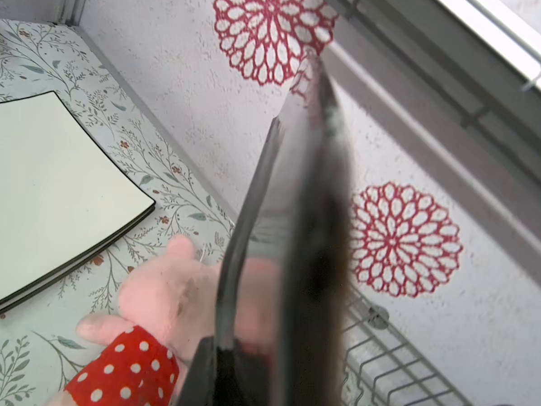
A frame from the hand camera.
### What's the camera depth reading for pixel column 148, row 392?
Approximately 24.2 cm.

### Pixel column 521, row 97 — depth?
Approximately 33.0 cm.

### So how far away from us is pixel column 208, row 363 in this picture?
Approximately 8.0 cm.

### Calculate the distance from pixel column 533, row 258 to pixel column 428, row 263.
Approximately 11.2 cm.

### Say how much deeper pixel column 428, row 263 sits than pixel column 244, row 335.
Approximately 39.2 cm.

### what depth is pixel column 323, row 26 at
Approximately 42.6 cm.

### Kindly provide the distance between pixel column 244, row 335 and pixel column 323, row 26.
Approximately 44.4 cm.

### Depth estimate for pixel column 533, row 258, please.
Approximately 41.6 cm.

